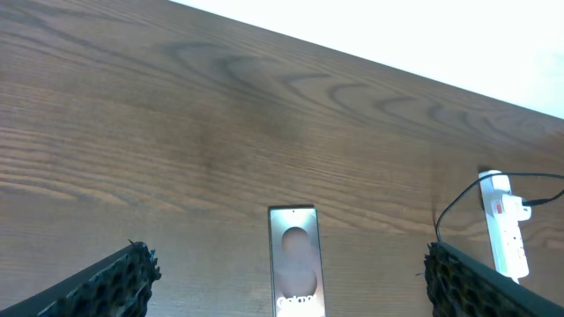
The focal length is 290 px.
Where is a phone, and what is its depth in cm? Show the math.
Position in the image: (296, 268)
Edges: (270, 262), (320, 260)
Size in the image = √((320 - 270)² + (262 - 260)²) = 50 px
Actual size ≈ 7.8 cm
Depth = focal length · actual size / size in the image = 290 · 7.8 / 50 = 45.2 cm
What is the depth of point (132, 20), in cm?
45.0
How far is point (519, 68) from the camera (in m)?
0.610
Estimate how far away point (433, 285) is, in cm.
9.9
